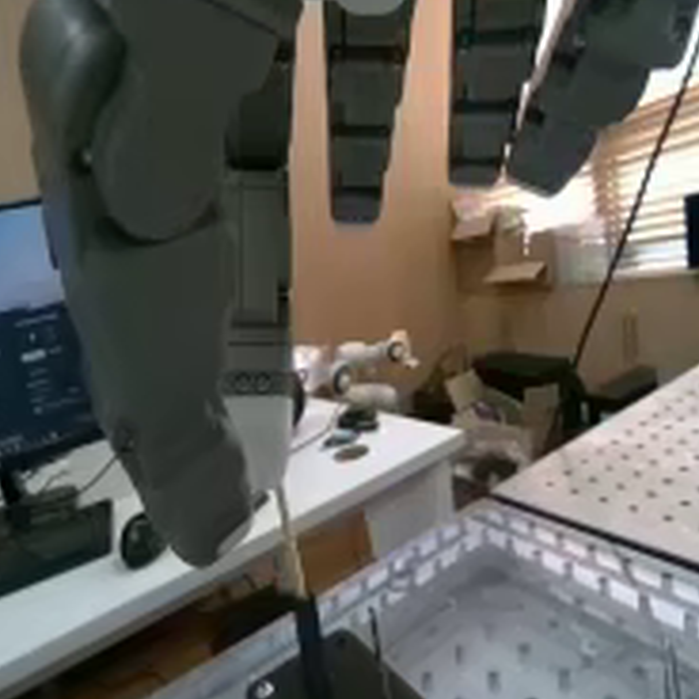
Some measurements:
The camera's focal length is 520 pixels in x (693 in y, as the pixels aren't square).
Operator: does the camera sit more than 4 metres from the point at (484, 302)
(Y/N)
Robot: N.
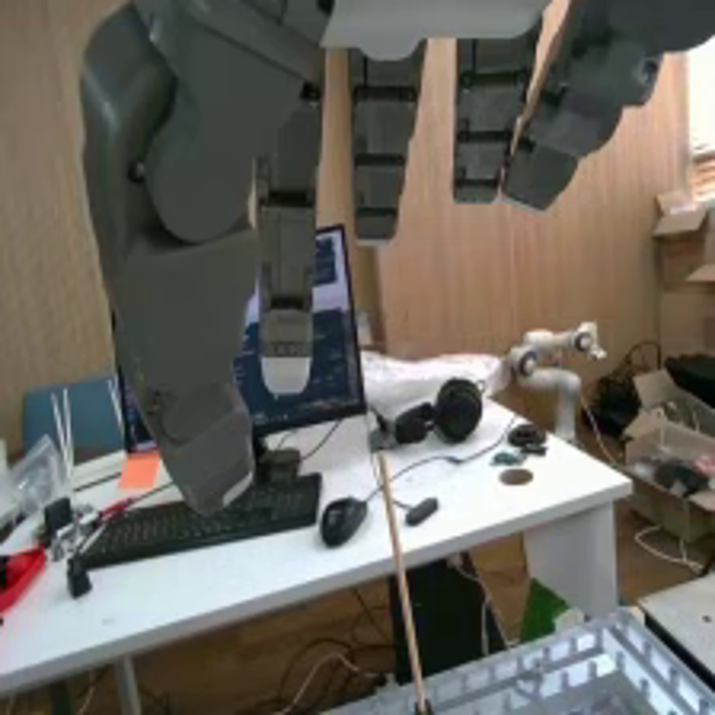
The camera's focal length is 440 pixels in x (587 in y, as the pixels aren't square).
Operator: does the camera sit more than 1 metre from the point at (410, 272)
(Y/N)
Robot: Y.
